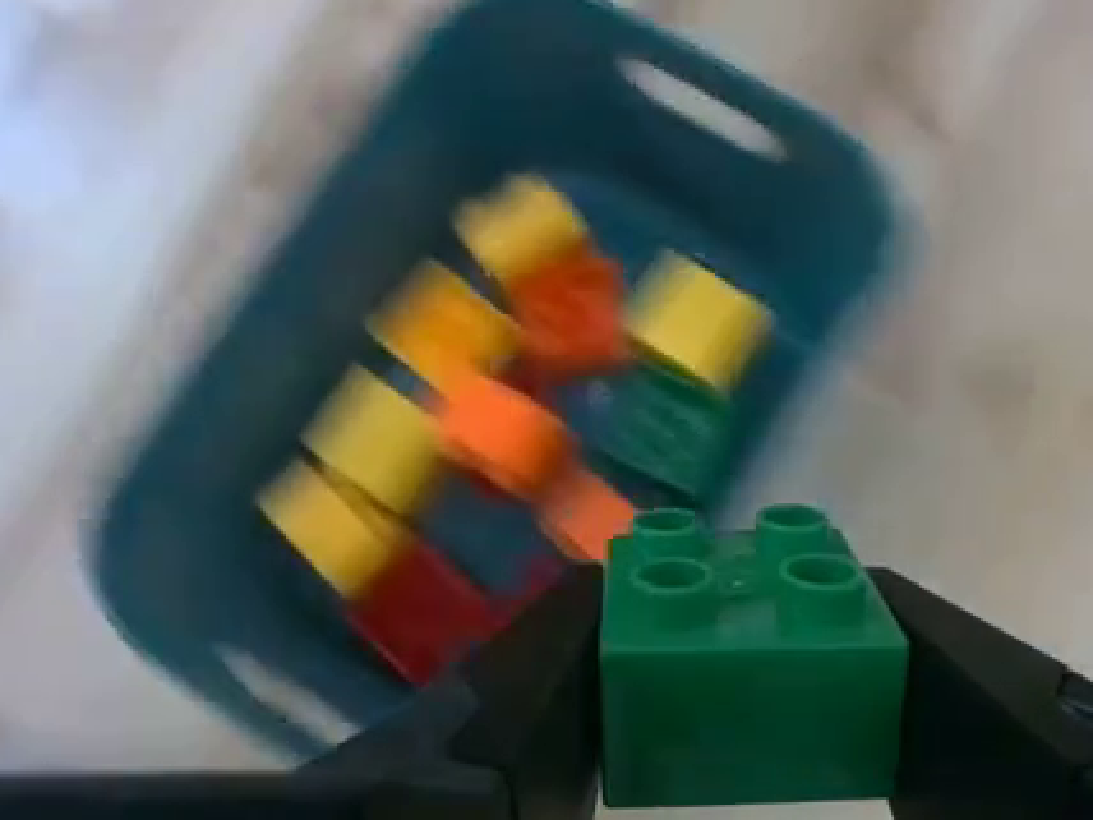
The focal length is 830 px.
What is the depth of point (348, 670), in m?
0.251
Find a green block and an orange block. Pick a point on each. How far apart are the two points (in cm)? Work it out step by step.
Green block: pixel (752, 650), depth ≈ 8.1 cm
Orange block: pixel (509, 438), depth ≈ 22.5 cm
Gap across the image ≈ 5.5 cm
Depth gap = 22.5 − 8.1 = 14.4 cm
Straight-line distance = √(gap across the image² + depth gap²) = √(5.5² + 14.4²) = 15.4 cm
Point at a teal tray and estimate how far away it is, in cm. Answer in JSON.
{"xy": [514, 98], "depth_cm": 25.8}
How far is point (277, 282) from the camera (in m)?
0.217
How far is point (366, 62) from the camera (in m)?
0.307
